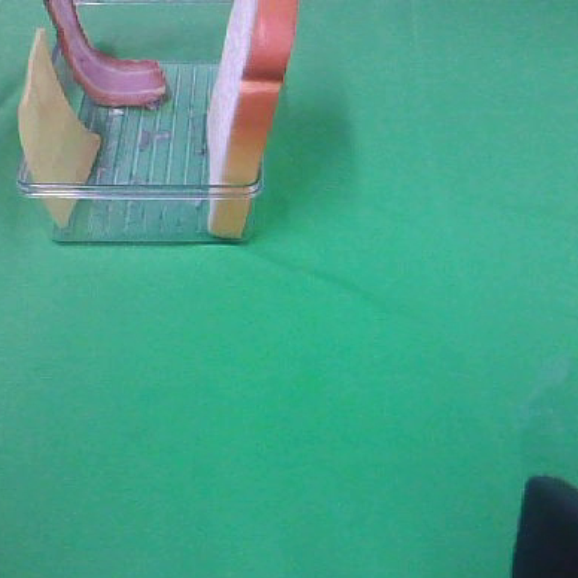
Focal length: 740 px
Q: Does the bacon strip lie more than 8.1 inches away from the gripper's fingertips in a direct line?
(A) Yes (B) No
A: A
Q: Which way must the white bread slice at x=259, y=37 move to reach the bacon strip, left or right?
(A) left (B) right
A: A
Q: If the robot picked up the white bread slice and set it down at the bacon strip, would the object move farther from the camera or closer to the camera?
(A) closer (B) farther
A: B
